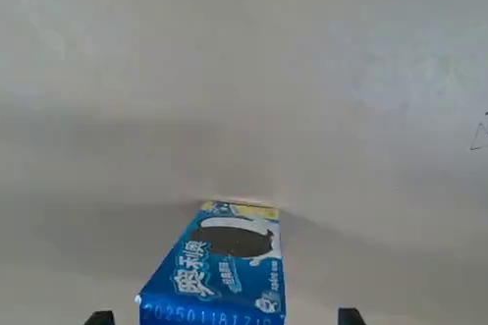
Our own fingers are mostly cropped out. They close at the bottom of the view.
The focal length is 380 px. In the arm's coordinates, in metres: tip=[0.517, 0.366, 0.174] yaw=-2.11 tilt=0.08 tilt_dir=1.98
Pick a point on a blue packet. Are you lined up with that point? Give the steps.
Blue packet: at (214, 315)
Where the gripper would land: (230, 308)
Gap right in the image ≈ -0.006 m
Gap up in the image ≈ 0.000 m
Image right, in the arm's axes = (cos(yaw), sin(yaw)) = (cos(-2.11), sin(-2.11)) = (-0.513, -0.858)
Image up, in the arm's axes = (-sin(yaw), cos(yaw)) = (0.858, -0.513)
Move = gap right × image right + gap up × image up = -0.006 × (-0.513, -0.858) + 0.000 × (0.858, -0.513) = (0.003, 0.005) m
New position = tip + move = (0.517, 0.366) + (0.003, 0.005) = (0.520, 0.371) m
Distance to move = √(0.003² + 0.005²) = 0.006 m
Lined up (within 0.02 m)? 0.006 < 0.02, so yes
